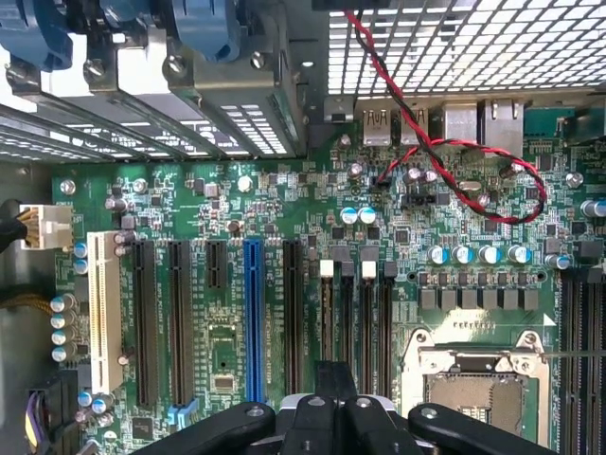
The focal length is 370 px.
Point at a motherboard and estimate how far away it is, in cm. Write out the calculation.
Pixel: (213, 277)
Edge pixels: (56, 281), (590, 280)
Size in the image = sqrt((590 - 56)^2 + (281 - 280)^2) = 534 px
Real size: about 27.8 cm
Depth = focal length * real size / size in the image = 370 * 27.8 / 534 = 19.3 cm
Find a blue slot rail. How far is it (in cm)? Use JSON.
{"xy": [253, 246], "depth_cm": 19.5}
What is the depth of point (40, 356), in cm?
20.4
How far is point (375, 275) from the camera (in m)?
0.180
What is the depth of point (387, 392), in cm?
19.8
